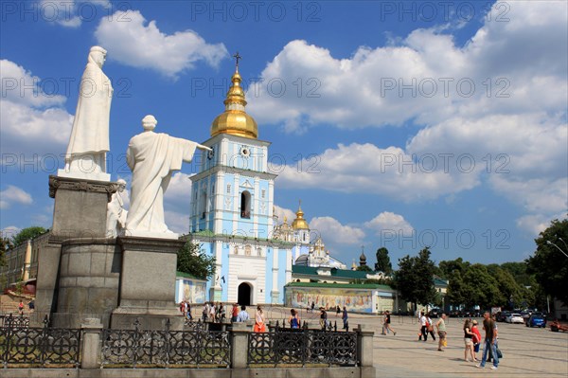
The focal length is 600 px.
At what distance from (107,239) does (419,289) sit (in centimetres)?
5418

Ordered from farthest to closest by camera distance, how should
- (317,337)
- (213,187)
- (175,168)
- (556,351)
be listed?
(213,187), (556,351), (175,168), (317,337)

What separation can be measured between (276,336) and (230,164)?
60.5 m

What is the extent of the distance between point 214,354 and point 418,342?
59.1 feet

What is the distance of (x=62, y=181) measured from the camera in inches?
541

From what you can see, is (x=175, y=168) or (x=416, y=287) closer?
(x=175, y=168)

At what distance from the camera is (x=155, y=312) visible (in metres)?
11.7

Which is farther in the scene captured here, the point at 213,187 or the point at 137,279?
the point at 213,187

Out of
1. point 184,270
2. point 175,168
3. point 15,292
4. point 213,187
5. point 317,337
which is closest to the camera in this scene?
point 317,337

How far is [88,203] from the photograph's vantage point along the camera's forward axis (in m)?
14.0

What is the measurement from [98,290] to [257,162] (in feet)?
198

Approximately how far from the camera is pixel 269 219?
70812 mm

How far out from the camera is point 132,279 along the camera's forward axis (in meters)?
11.8

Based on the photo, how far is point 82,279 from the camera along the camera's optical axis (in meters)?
11.9

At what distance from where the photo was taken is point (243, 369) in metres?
9.93

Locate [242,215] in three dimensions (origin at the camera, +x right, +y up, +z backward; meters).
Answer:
(-4.87, -3.13, -70.44)

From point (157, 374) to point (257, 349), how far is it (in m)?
1.75

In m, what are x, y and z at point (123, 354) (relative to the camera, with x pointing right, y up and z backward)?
(-2.60, -2.68, -9.65)

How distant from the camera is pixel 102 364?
9312mm

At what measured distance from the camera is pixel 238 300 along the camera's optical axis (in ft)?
218

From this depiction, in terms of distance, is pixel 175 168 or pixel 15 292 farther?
pixel 15 292

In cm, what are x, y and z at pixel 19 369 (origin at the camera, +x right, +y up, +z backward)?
(-392, -268, -883)

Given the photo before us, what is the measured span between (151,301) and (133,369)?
249 cm
